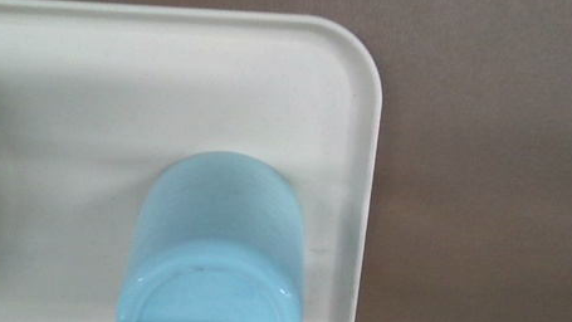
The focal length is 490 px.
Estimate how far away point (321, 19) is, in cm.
19.6
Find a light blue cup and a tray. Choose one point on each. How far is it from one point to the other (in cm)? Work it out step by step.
Light blue cup: pixel (211, 293), depth ≈ 13.8 cm
Tray: pixel (40, 112), depth ≈ 20.6 cm
Gap across the image ≈ 9.9 cm
Depth gap = 20.6 − 13.8 = 6.8 cm
Straight-line distance = √(gap across the image² + depth gap²) = √(9.9² + 6.8²) = 12.0 cm
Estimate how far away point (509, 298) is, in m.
0.238
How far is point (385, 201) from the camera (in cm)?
22.3
